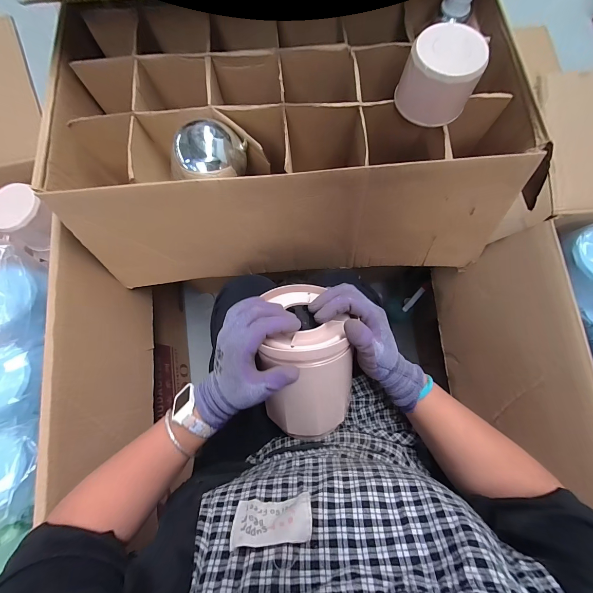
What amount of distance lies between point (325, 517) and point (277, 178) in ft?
1.209

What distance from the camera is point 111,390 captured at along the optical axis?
0.489m

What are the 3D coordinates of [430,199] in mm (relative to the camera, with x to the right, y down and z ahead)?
(201, -146, 428)

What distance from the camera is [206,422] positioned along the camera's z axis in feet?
1.082

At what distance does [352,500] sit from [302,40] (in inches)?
27.60

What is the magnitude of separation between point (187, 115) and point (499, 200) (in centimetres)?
48.5

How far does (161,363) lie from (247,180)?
0.557 metres

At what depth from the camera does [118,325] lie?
21.07 inches

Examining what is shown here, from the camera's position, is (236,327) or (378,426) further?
(378,426)

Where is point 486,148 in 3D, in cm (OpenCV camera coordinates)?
(32.8, -25.5, 49.4)

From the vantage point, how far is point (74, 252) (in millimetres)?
475

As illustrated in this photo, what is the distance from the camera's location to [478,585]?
6.56 inches

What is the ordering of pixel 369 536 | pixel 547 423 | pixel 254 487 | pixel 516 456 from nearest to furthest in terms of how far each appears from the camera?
pixel 369 536 < pixel 254 487 < pixel 516 456 < pixel 547 423

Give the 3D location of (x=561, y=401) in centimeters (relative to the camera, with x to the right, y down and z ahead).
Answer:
(37.0, 14.6, 40.0)

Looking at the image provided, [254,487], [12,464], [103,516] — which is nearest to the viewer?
[254,487]

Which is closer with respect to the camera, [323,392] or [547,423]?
[323,392]

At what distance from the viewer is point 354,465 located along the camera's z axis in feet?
0.917

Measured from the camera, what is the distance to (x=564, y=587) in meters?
0.178

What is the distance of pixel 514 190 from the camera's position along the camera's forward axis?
406 mm

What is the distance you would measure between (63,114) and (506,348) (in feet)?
2.611

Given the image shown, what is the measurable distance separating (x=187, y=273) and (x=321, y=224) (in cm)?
29.3

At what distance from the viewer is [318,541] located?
214 mm

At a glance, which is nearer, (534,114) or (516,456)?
(516,456)
